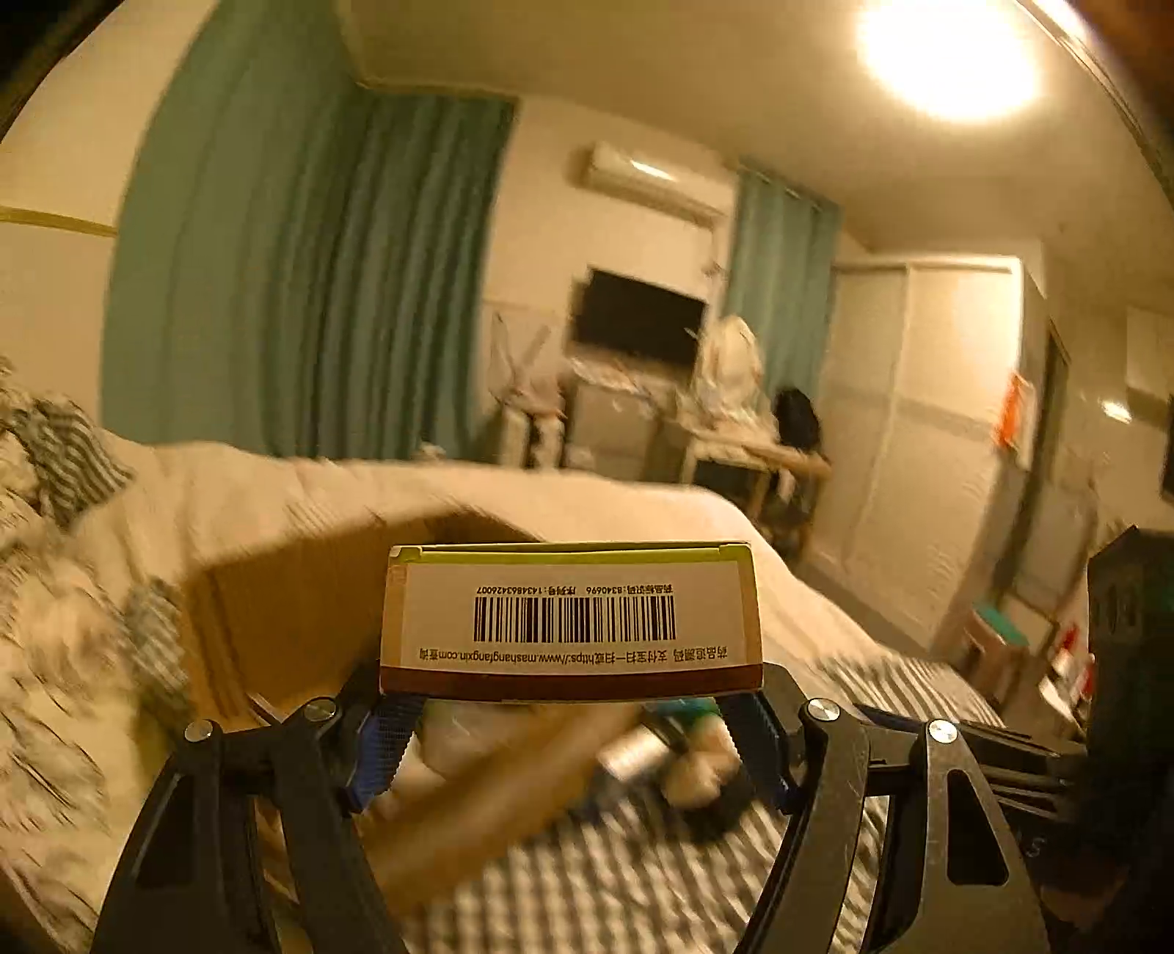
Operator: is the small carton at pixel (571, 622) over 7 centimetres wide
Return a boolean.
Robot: false
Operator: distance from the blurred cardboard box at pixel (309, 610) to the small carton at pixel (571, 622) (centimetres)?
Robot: roughly 29.9 centimetres
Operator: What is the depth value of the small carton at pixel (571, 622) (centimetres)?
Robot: roughly 8.6 centimetres
